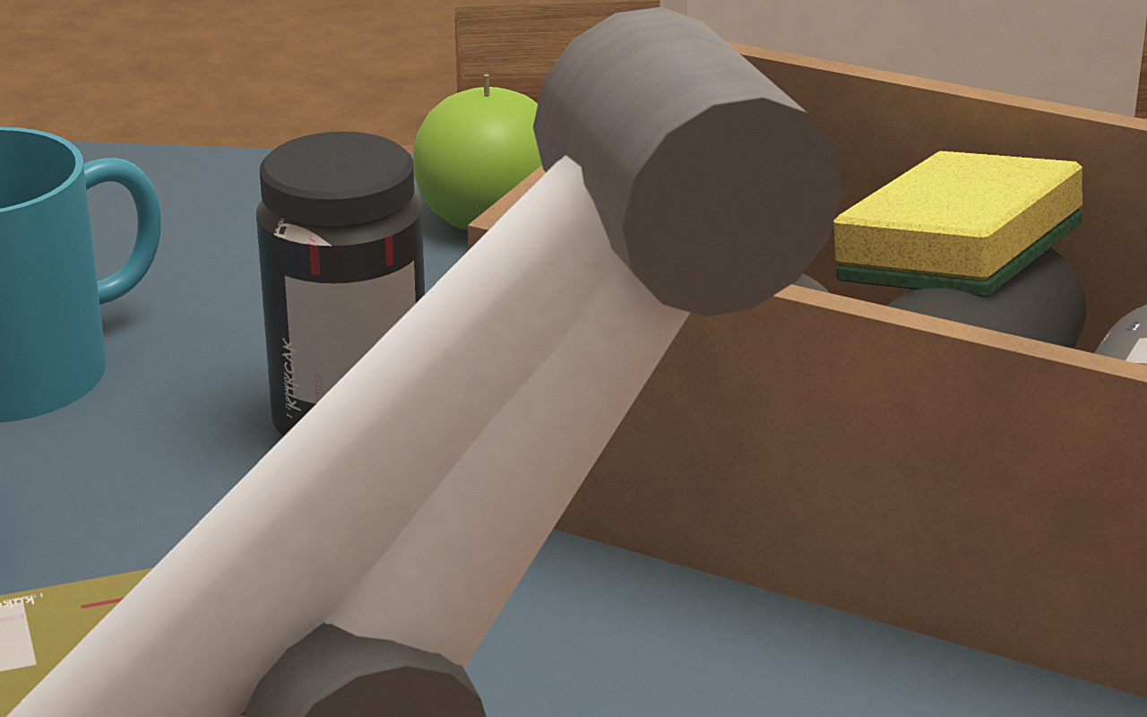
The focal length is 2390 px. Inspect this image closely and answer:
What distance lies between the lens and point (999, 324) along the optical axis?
0.84 meters

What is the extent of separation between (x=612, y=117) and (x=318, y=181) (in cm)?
36.5

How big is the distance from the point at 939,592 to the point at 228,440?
298 mm

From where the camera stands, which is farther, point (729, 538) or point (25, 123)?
point (25, 123)

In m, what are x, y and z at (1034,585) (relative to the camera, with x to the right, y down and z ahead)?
(0.156, 0.077, 0.809)

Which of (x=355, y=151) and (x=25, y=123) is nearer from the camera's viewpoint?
(x=355, y=151)

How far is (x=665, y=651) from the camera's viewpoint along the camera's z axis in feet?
2.73

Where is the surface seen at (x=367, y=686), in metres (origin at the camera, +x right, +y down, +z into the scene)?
(-0.049, 0.078, 0.565)

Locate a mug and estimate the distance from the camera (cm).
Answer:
[58, 269], 95.1 cm

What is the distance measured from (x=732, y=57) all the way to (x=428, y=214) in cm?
58.6

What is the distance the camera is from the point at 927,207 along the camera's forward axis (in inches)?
34.47

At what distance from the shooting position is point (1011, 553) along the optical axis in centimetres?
80.8

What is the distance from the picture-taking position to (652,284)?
0.54 meters

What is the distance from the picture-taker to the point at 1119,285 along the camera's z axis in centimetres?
95.7

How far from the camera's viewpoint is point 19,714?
0.60 meters

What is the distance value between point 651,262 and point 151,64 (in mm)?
2987

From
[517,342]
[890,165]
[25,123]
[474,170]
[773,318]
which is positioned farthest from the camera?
[25,123]

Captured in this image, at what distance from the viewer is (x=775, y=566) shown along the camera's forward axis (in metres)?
0.86
